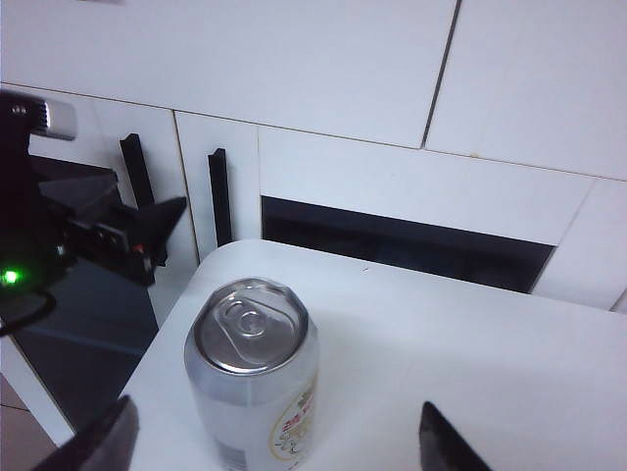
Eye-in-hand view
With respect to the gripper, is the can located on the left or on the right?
left
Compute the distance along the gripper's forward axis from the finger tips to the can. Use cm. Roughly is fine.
8
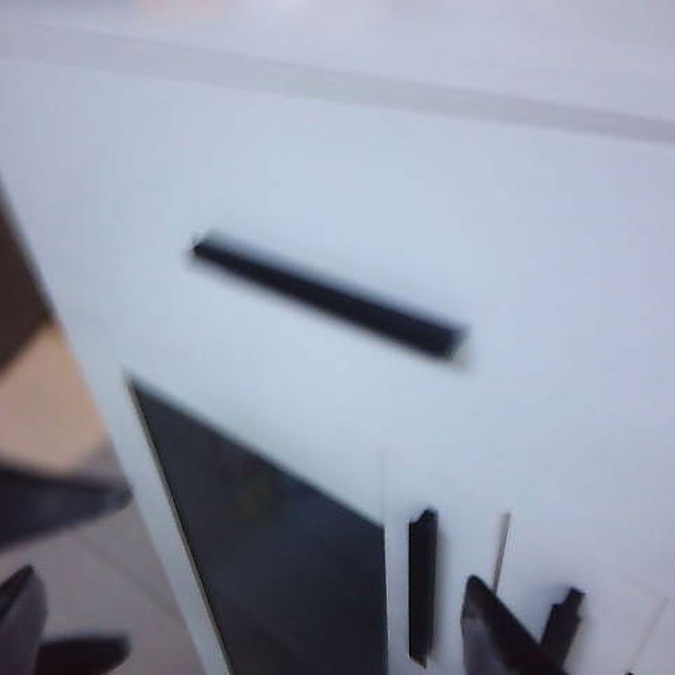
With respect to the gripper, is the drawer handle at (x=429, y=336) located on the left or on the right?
right
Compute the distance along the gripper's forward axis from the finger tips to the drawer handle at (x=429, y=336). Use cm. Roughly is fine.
15
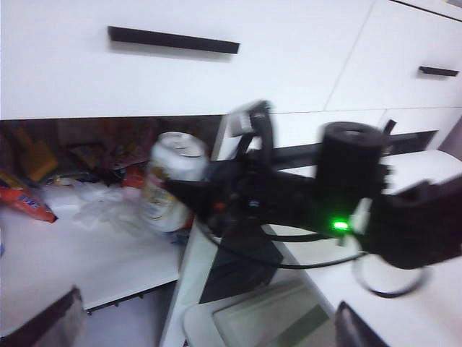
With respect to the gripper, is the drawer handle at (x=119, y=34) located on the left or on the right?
left
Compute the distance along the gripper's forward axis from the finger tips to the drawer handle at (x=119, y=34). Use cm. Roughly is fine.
29
